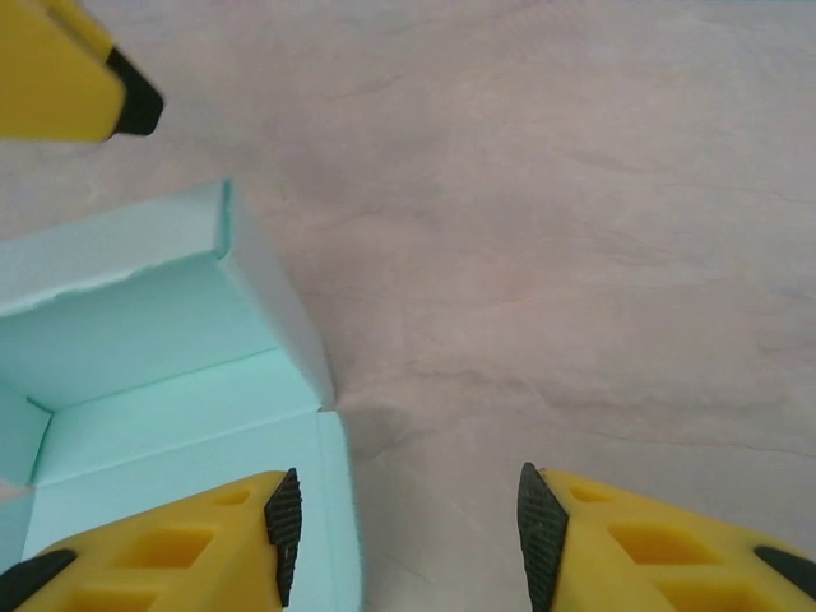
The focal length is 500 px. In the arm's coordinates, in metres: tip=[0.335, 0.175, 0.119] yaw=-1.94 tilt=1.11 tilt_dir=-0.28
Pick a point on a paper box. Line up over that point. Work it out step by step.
Paper box: pixel (153, 370)
Going straight down, the gripper lands at: (461, 585)
Offset right in the picture ≈ -0.143 m
Offset up in the picture ≈ 0.095 m
Picture right, in the arm's axes = (cos(yaw), sin(yaw)) = (cos(-1.94), sin(-1.94)) = (-0.361, -0.933)
Picture up, in the arm's axes = (-sin(yaw), cos(yaw)) = (0.933, -0.361)
Move = offset right * picture right + offset up * picture up = -0.143 * (-0.361, -0.933) + 0.095 * (0.933, -0.361) = (0.140, 0.099) m
Goal = tip + move = (0.335, 0.175) + (0.140, 0.099) = (0.475, 0.274) m
Distance to move = sqrt(0.140^2 + 0.099^2) = 0.171 m
Already lined up (within 0.02 m)? 0.171 >= 0.02, so no
